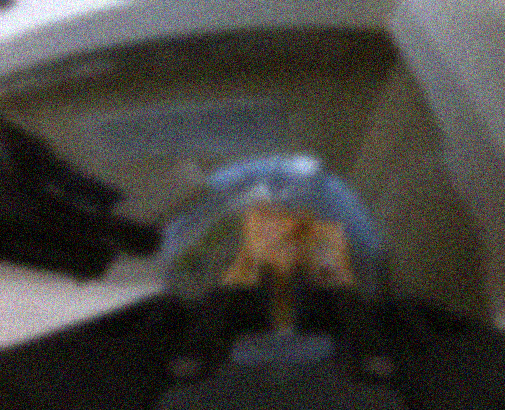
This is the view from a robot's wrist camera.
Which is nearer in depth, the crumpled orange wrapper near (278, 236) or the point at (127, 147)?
the crumpled orange wrapper near (278, 236)
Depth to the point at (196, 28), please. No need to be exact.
221 mm
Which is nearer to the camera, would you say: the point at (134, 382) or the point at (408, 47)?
the point at (134, 382)
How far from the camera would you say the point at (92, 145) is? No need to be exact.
344 mm
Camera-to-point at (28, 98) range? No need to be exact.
271 mm
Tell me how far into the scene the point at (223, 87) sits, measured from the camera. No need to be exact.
291 mm
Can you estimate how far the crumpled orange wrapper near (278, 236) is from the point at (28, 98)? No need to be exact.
304 mm
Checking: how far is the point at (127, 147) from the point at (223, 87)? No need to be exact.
137 mm
